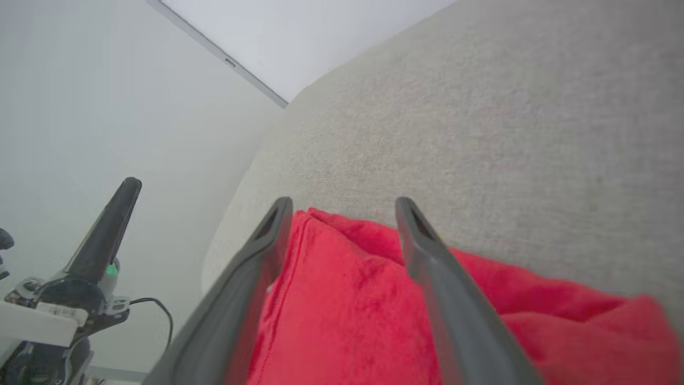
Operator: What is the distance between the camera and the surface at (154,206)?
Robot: 89.0 cm.
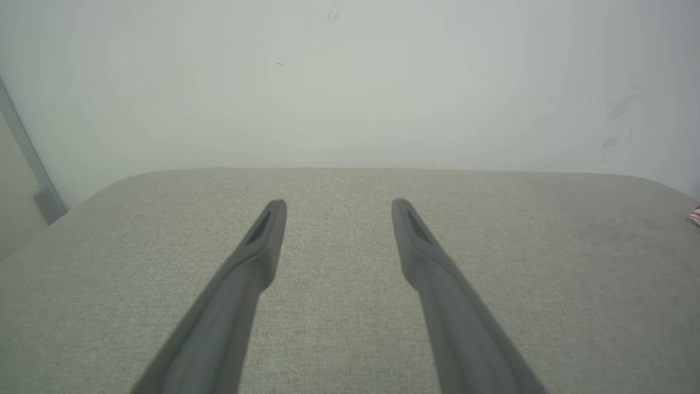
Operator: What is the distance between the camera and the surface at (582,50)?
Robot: 57.5 cm.
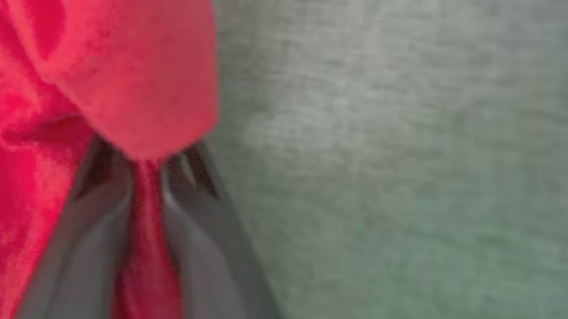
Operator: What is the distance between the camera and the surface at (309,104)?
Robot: 10.7 cm.
